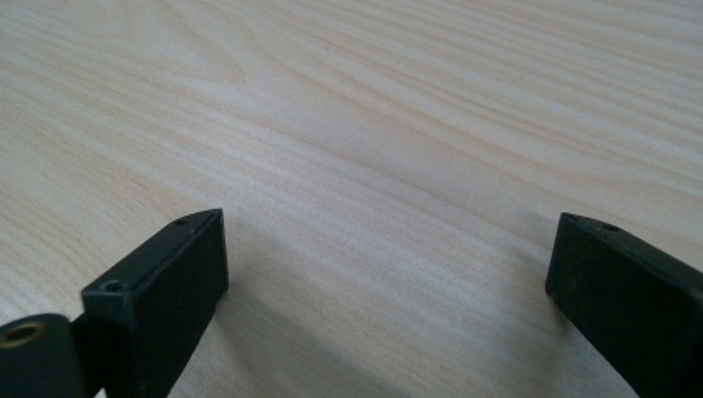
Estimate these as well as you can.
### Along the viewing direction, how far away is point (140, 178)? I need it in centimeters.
11.8

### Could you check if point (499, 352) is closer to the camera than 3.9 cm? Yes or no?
no

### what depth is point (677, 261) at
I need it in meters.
0.063

